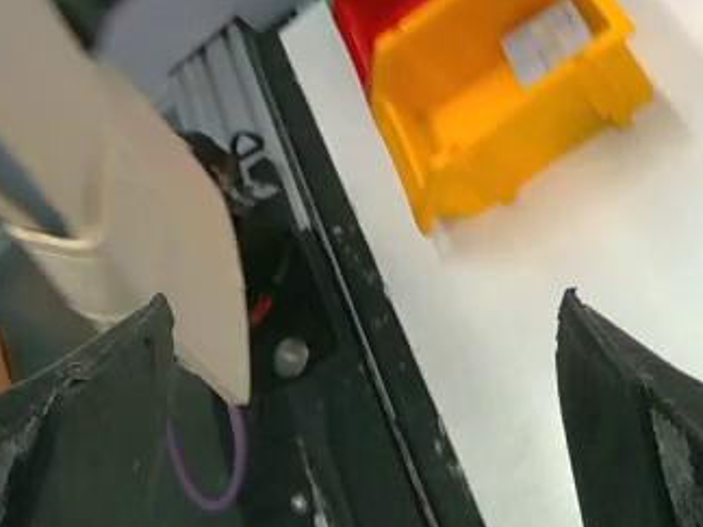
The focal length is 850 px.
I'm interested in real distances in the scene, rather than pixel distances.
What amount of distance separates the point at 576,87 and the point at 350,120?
0.23 meters

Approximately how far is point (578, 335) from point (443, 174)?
38.4 centimetres

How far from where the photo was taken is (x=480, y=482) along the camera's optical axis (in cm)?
49.5

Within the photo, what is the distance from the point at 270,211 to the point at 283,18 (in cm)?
23.2

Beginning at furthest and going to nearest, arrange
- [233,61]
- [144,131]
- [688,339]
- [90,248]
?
[233,61] → [688,339] → [144,131] → [90,248]

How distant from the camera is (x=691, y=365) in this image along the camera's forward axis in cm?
44.7

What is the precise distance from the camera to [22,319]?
2.753 feet

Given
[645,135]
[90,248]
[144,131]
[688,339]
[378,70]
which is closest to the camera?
[90,248]

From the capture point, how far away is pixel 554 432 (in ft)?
1.58

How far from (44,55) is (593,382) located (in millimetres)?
114

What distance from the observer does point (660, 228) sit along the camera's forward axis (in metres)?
0.48

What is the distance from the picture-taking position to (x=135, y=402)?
127mm

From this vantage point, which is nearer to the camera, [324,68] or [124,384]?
[124,384]

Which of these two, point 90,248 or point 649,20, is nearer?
point 90,248

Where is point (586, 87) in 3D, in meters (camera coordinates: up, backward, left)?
(0.102, -0.481, -0.136)

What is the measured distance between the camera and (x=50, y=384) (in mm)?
108

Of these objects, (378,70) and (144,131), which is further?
(378,70)

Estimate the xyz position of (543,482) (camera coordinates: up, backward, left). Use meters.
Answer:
(-0.121, -0.473, -0.106)

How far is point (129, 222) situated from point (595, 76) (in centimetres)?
37.2

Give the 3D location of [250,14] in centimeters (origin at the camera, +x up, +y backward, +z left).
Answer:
(24.5, -82.8, 9.9)

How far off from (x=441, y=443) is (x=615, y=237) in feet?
0.54

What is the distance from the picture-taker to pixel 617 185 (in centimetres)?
51.2

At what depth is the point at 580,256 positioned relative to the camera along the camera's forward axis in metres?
0.51
